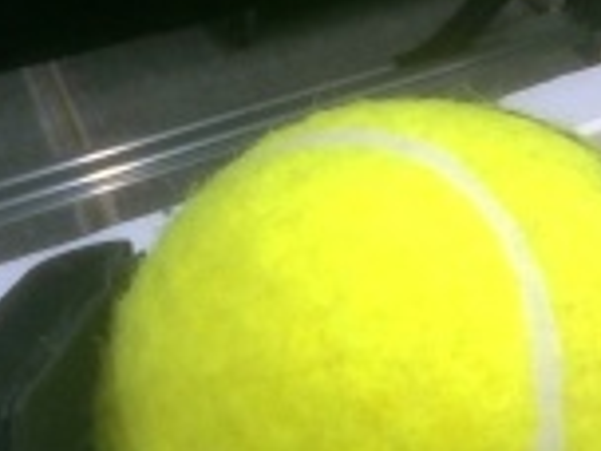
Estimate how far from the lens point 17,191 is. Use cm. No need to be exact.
122 centimeters
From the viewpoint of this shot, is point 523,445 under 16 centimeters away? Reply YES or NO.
YES
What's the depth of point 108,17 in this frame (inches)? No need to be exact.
49 inches
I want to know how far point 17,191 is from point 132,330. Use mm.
1203 millimeters
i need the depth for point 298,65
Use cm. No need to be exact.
141 centimeters
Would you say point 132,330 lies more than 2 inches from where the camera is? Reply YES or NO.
YES
